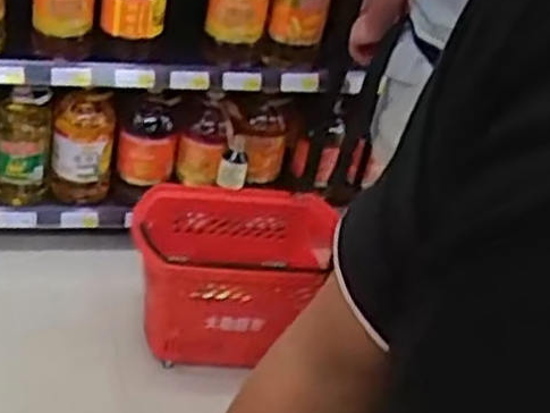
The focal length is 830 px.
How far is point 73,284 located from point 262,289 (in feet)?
2.241

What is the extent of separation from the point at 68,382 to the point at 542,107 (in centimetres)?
175.6

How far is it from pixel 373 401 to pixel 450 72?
0.216 m

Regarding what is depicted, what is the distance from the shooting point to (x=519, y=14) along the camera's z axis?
0.299 meters

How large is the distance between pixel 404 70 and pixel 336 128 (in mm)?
768

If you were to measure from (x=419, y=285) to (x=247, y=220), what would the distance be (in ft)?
5.039

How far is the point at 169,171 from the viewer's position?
2037mm

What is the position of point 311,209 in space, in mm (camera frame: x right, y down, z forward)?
(76, 7, 1891)

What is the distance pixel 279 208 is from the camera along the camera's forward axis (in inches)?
73.42

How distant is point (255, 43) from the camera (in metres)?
1.904

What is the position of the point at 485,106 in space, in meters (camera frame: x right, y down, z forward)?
(0.071, -0.035, 0.305)

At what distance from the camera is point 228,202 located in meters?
1.873

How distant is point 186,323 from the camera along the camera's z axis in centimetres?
171.7

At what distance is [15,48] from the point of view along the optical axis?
1.860 m

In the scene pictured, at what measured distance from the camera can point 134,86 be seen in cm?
190.5

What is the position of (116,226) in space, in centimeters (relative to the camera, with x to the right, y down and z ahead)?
(-41.6, 5.2, 214.0)

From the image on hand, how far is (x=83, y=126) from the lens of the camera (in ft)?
6.475
